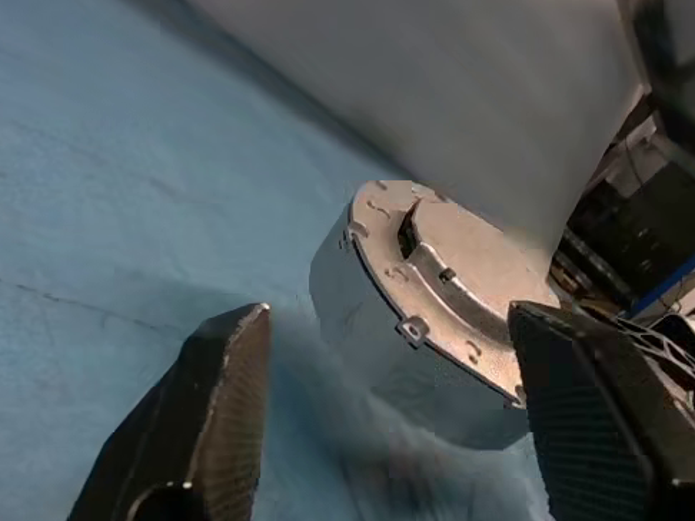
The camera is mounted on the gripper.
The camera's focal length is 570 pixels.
Q: Checking: how far is the lid at (458, 272) from my camera right now?
A: 17 centimetres
Q: The surface at (461, 382) or the surface at (322, 467): which one is nearer the camera?
A: The surface at (461, 382)
Q: Measure the straight-line distance from the lid at (458, 272) to the surface at (322, 467).
A: 8 centimetres
Q: How far is the surface at (248, 342) to the surface at (456, 355)?
A: 7 centimetres
